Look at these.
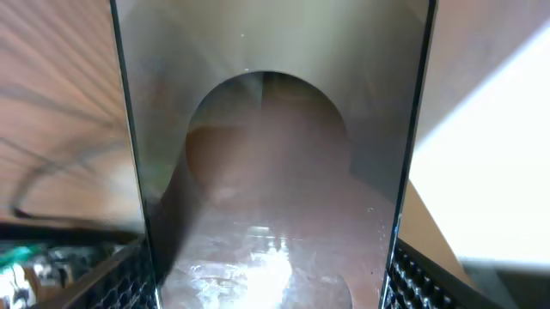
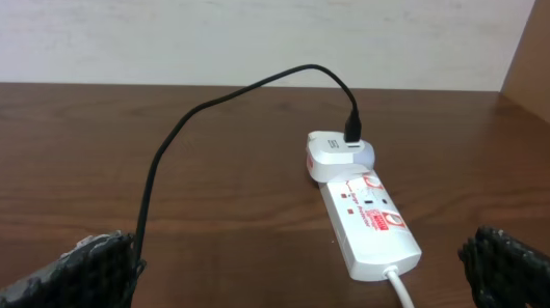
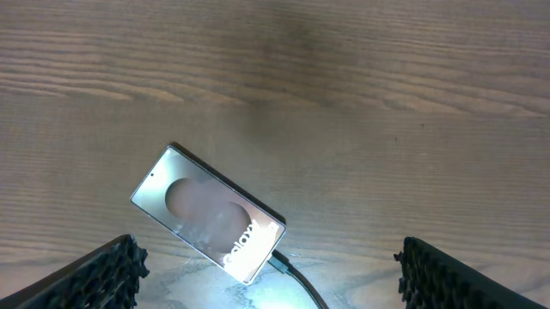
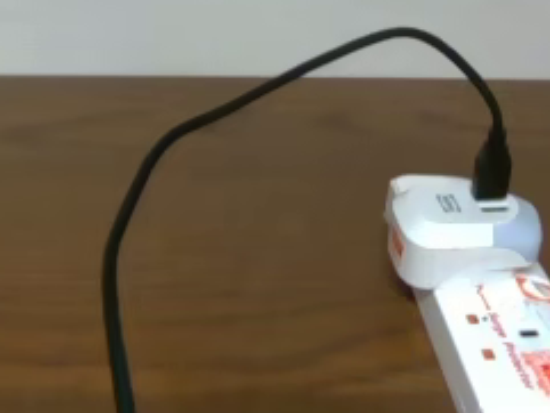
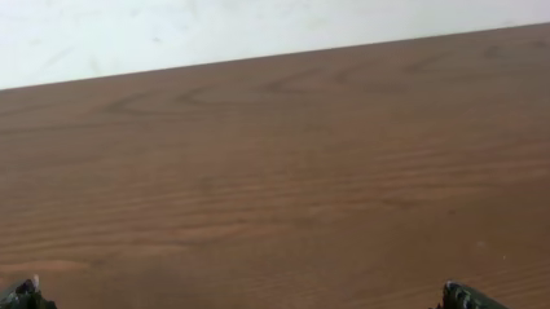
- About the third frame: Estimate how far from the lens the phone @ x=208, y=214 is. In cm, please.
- Around 30.9 cm.
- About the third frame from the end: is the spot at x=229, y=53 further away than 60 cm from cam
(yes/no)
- No.
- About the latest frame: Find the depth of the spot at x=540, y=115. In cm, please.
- Maybe 48.0 cm.
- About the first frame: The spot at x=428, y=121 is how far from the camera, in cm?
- The depth is 62.6 cm.
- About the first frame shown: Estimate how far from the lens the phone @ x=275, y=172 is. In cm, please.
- Close to 8.6 cm.
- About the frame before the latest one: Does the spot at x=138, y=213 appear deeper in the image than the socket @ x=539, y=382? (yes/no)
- Yes.
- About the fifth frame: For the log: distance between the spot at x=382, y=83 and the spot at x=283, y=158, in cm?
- The distance is about 21.2 cm.
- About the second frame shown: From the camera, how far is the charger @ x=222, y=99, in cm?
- Approximately 55.9 cm.
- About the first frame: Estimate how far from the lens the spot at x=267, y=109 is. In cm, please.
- About 8.2 cm from the camera.
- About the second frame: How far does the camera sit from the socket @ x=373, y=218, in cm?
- 31.0 cm or so.
